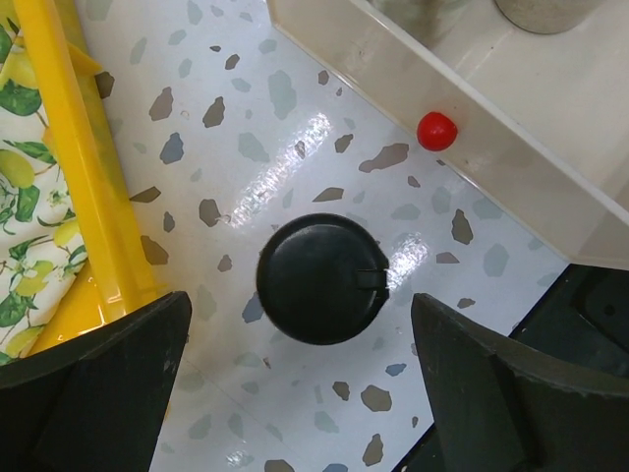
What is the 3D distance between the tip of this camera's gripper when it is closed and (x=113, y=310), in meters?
0.08

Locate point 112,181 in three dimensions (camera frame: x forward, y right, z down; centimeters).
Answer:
(20.1, -11.0, -3.0)

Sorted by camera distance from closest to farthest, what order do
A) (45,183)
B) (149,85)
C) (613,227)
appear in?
1. (613,227)
2. (45,183)
3. (149,85)

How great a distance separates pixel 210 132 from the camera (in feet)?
0.72

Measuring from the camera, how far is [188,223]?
221mm

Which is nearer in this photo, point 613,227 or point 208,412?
point 613,227

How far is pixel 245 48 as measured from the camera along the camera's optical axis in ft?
0.73

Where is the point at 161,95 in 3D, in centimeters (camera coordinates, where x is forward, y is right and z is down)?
(22.1, -9.2, -8.3)

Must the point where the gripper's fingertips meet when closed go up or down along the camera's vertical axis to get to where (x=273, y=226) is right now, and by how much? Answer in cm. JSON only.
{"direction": "up", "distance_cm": 3.2}

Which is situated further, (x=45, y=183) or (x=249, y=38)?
(x=249, y=38)

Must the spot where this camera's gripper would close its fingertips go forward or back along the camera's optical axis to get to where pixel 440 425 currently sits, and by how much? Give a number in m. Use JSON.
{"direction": "back", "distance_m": 0.033}

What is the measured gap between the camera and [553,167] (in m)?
0.15

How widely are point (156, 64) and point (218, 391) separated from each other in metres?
0.19

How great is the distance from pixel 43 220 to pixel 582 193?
0.25 meters

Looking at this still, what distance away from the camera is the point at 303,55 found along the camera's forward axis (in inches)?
8.74

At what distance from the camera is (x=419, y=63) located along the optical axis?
6.07 inches

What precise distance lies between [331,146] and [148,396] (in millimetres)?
160

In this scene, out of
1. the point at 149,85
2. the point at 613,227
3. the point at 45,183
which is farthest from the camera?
the point at 149,85

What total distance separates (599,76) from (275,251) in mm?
229

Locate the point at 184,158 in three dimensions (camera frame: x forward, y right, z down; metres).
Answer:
(0.221, -0.079, -0.046)

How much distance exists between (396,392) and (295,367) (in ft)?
0.20

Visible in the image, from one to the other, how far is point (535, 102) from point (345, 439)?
8.87 inches

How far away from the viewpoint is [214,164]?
0.22 metres

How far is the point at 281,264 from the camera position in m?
0.11

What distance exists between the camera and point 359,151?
0.22m

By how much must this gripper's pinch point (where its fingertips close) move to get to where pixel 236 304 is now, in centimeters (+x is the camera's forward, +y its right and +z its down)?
(7.3, -4.0, 1.3)

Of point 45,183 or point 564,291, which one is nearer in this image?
point 45,183
